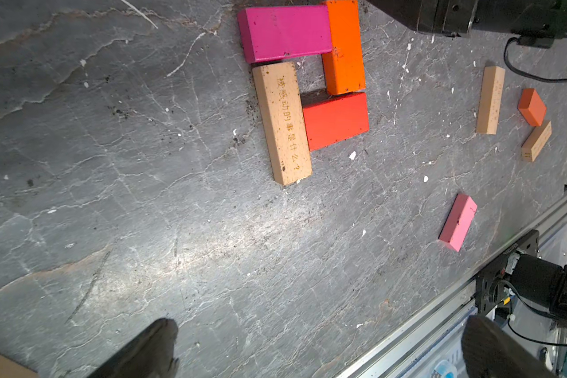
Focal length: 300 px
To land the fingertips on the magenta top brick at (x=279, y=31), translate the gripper 2.6 cm left, 7.7 cm up and 14.1 cm forward.
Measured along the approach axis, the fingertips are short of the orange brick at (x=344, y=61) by 16.7 cm.
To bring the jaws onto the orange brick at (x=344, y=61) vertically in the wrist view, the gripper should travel 5.6 cm up.
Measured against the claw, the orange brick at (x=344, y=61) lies right.
